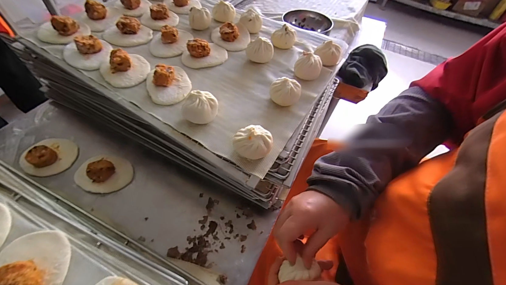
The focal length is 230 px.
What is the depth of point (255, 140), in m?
0.32
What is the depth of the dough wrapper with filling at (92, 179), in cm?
43.4
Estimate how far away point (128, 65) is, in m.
0.41
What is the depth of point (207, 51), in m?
0.46
